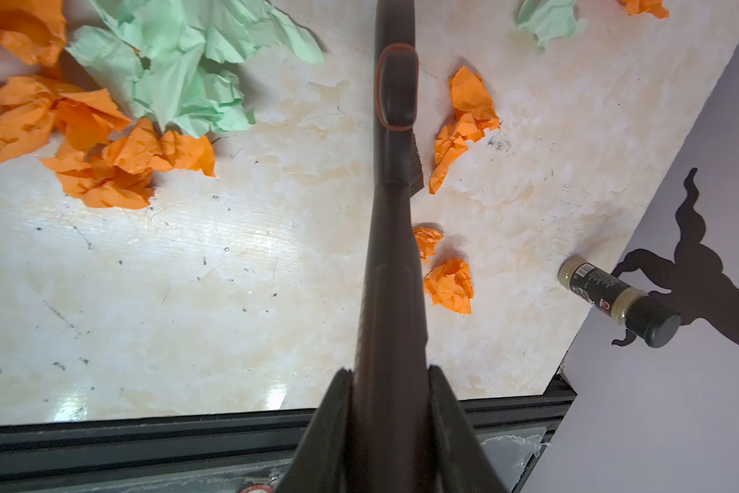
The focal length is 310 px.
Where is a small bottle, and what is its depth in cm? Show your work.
Pixel: (651, 319)
Edge pixels: (608, 315), (628, 284)
Span in the image = sqrt((628 - 608)^2 + (315 - 284)^2) = 37 px
Real span: about 3.6 cm
Depth = focal length * real span / span in the image = 310 * 3.6 / 37 = 30.2 cm
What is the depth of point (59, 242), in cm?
19.8
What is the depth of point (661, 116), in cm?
34.6
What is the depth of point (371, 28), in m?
0.216
